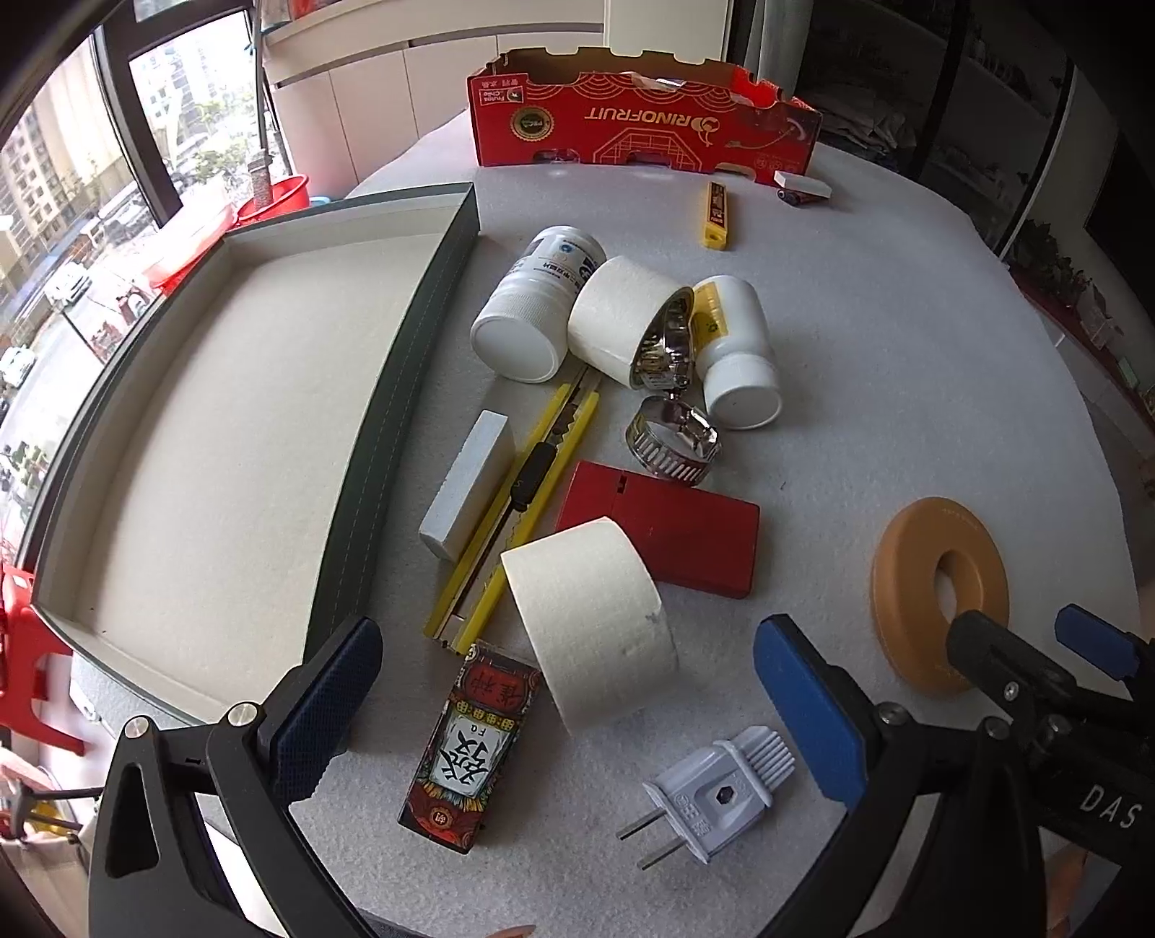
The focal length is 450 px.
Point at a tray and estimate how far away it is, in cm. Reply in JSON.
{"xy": [206, 522], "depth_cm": 14.8}
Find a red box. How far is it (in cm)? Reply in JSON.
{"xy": [679, 125], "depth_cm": 25.6}
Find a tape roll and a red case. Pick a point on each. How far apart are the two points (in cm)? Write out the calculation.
Tape roll: at (587, 600), depth ~ 9.2 cm
Red case: at (695, 539), depth ~ 14.1 cm
Gap in the image plane ~ 3.9 cm
Depth gap = 14.1 - 9.2 = 4.9 cm
Total distance = sqrt(gap in the image plane**2 + depth gap**2) = sqrt(3.9**2 + 4.9**2) = 6.3 cm
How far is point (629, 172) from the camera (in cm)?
29.2
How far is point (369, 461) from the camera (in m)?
0.138
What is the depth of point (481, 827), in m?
0.108
